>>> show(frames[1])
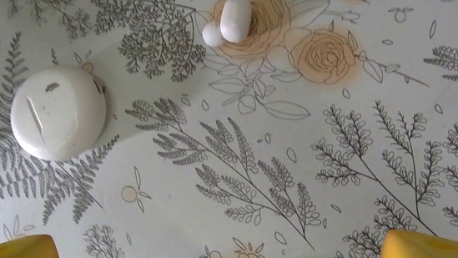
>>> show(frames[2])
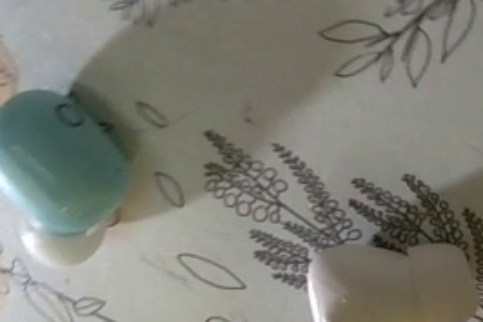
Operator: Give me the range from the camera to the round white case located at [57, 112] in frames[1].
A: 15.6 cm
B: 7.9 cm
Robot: A
